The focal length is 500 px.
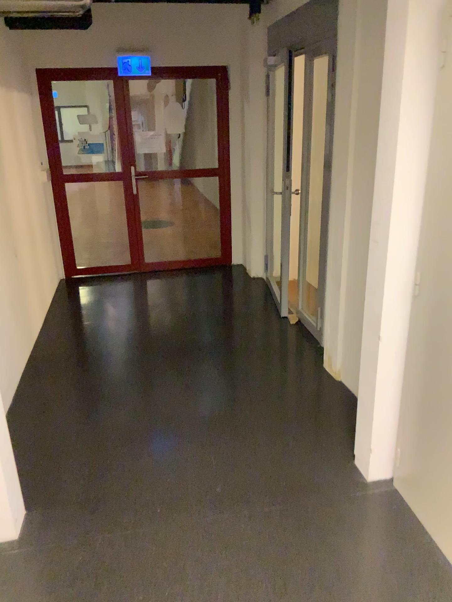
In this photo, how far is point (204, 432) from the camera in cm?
268

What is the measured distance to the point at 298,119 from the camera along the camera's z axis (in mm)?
3828

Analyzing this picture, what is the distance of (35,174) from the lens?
402 cm

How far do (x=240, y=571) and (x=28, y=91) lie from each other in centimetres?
363

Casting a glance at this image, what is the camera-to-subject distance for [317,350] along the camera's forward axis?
12.1 ft

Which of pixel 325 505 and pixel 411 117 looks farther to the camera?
pixel 325 505

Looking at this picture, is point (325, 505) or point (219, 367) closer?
point (325, 505)

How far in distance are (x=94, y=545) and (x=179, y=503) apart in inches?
15.0

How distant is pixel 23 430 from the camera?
274cm

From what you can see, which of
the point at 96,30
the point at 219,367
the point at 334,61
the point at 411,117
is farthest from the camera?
the point at 96,30

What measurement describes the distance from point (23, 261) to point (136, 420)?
1.59 meters

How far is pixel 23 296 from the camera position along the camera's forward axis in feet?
11.7

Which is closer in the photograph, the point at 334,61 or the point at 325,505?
the point at 325,505

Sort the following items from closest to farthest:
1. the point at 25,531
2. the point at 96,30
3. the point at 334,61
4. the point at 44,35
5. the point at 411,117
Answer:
1. the point at 411,117
2. the point at 25,531
3. the point at 334,61
4. the point at 44,35
5. the point at 96,30

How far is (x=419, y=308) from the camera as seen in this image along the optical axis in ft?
6.34

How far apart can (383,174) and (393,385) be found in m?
0.86

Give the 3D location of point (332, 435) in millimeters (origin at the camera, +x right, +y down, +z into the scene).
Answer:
(558, 735, 2617)

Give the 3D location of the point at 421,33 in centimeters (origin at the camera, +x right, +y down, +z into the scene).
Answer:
(66, -89, 170)

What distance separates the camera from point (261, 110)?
4.65 m

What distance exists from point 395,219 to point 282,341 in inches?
78.8

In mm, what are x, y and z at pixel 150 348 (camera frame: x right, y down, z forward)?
(-556, 401, 3746)

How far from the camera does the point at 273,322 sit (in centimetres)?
411

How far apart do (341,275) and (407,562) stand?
1.59 meters
